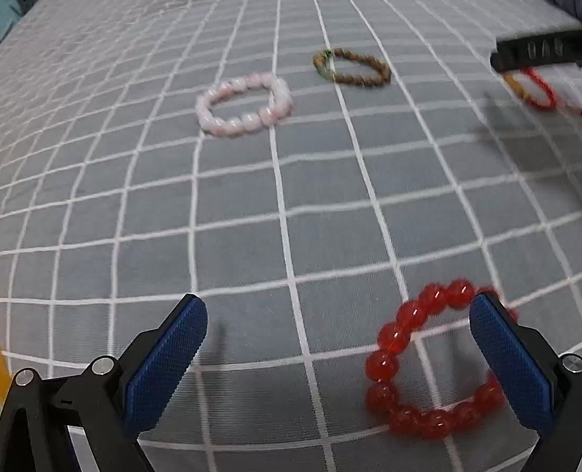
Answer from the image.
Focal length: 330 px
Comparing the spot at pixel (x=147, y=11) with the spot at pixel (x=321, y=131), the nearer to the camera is the spot at pixel (x=321, y=131).
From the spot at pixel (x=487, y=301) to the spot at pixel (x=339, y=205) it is 9.4 cm.
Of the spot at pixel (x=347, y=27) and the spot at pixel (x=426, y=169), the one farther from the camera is the spot at pixel (x=347, y=27).
